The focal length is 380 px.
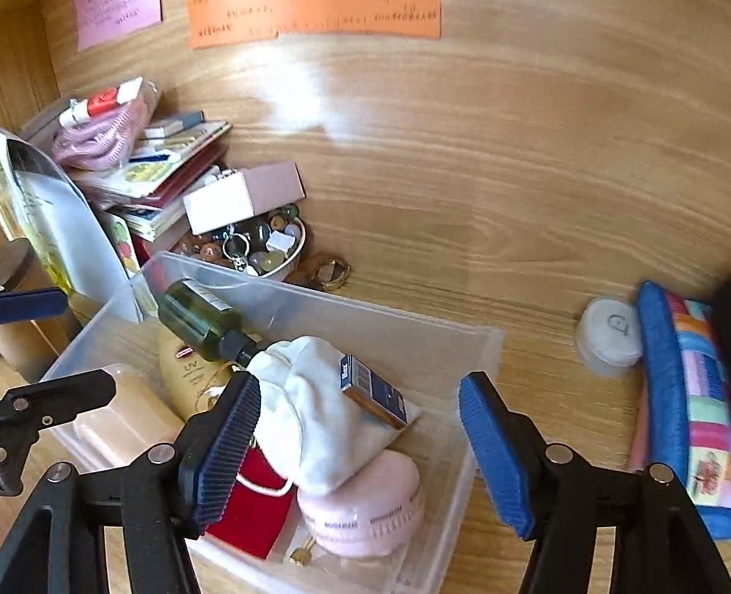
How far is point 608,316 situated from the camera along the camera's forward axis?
0.263m

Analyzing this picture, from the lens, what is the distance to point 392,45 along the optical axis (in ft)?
0.692

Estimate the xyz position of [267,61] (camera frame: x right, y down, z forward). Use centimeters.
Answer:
(-7.5, -18.2, 24.3)

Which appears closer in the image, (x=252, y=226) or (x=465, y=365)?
(x=465, y=365)

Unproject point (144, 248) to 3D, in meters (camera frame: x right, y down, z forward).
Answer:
(-0.182, -0.039, 0.270)

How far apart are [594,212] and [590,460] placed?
0.180 m

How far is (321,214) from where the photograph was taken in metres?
0.328

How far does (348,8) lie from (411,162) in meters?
0.125

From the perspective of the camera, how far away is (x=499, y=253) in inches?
11.55

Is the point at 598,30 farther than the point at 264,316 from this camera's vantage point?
No

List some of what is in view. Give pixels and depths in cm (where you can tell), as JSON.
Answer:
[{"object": "white round tub", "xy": [610, 335], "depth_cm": 25.2}, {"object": "small blue box", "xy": [376, 390], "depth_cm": 20.6}, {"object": "blue patchwork pouch", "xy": [692, 406]}]

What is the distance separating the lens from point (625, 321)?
257mm

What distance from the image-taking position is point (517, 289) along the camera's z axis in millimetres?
309

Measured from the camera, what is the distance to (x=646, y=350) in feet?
0.726

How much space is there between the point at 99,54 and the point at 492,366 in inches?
18.44

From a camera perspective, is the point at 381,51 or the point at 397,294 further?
the point at 397,294

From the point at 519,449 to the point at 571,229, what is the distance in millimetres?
233

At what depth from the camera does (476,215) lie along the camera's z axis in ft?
0.915
